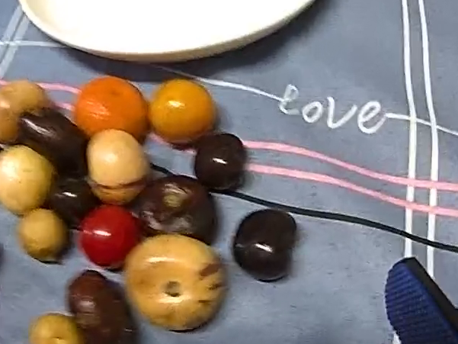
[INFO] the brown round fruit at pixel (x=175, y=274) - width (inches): 1.8
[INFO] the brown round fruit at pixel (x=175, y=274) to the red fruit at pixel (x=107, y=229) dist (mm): 45
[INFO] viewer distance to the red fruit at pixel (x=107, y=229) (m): 0.228
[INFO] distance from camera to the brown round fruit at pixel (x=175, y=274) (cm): 20.2
